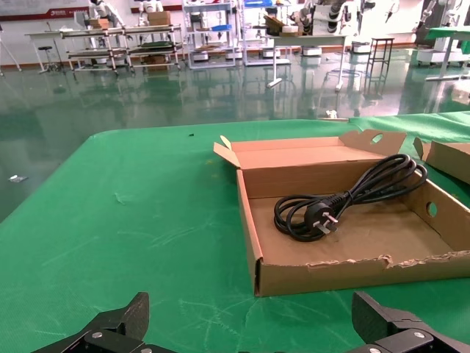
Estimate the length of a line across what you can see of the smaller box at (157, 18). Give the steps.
Real size ≈ 32.1 cm
Opposite edges: (148, 19), (170, 17)
Apparent size = √((170 - 148)² + (19 - 17)²) = 22 px
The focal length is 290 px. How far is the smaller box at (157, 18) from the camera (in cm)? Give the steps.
Distance = focal length × real size / apparent size = 290 × 32.1 / 22 = 423.1 cm
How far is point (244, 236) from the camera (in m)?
0.381
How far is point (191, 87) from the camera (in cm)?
385.3
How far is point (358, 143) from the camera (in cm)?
57.4
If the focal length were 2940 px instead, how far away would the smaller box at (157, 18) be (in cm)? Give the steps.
Distance = focal length × real size / apparent size = 2940 × 32.1 / 22 = 4289.7 cm
